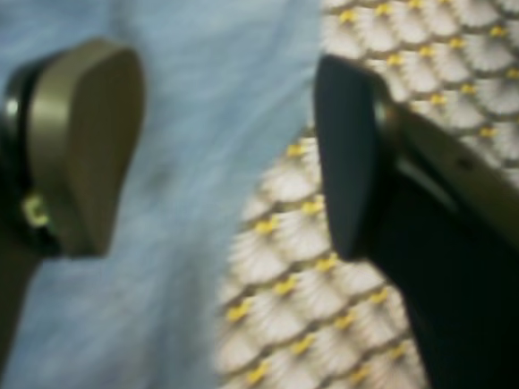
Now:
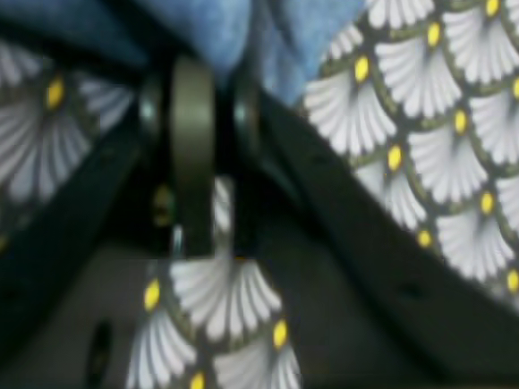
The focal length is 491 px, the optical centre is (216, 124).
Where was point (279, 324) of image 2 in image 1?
out of view
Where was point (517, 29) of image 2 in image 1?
out of view
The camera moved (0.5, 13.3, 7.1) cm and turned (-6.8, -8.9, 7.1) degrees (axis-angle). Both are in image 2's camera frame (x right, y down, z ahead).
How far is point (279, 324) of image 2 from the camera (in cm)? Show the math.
Same point in image 1: out of view, so can't triangulate
Depth by eye ≈ 13.8 cm
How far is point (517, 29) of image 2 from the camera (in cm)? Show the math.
Same point in image 1: out of view, so can't triangulate
Depth by eye ≈ 16.1 cm
